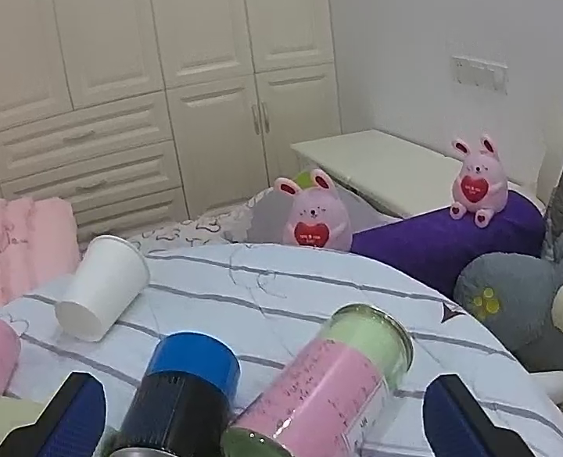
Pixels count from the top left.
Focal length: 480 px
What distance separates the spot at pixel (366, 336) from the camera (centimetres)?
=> 29.7 centimetres.
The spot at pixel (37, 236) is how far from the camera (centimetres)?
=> 123.5 centimetres.
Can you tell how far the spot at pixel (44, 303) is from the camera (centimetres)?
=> 48.1 centimetres.
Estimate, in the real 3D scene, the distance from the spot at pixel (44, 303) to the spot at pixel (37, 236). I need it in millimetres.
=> 867 millimetres.
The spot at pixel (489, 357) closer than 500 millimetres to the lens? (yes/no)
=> Yes.
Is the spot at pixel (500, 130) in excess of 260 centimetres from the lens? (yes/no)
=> No.
